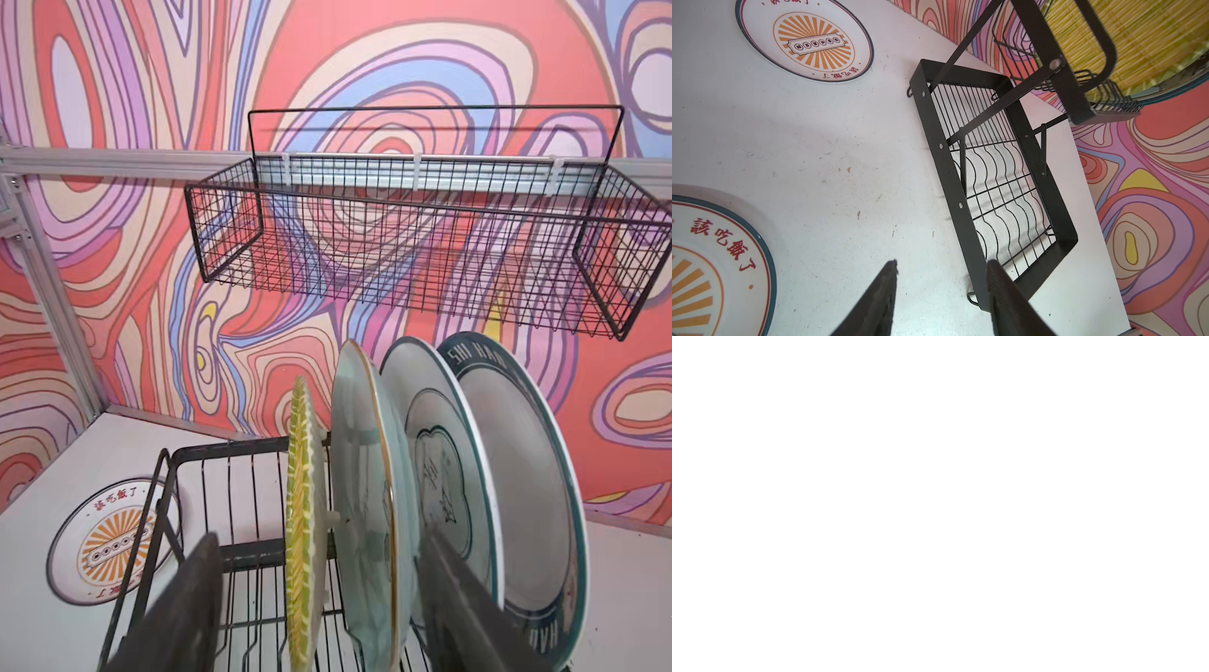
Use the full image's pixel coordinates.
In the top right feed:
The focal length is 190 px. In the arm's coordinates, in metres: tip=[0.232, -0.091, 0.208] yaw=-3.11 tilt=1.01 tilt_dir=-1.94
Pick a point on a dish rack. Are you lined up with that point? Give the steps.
Dish rack: at (949, 174)
Going straight down, the gripper lands at: (859, 264)
Error right in the picture ≈ 0.106 m
Error up in the picture ≈ 0.122 m
Picture right, in the arm's axes = (cos(yaw), sin(yaw)) = (cos(-3.11), sin(-3.11)) = (-1.000, -0.032)
Picture up, in the arm's axes = (-sin(yaw), cos(yaw)) = (0.032, -1.000)
Move = error right × picture right + error up × picture up = 0.106 × (-1.000, -0.032) + 0.122 × (0.032, -1.000) = (-0.102, -0.125) m
Goal = tip + move = (0.232, -0.091) + (-0.102, -0.125) = (0.130, -0.216) m
Distance to move = √((-0.102)² + (-0.125)²) = 0.161 m
Lined up (within 0.02 m)? 0.161 ≥ 0.02, so no
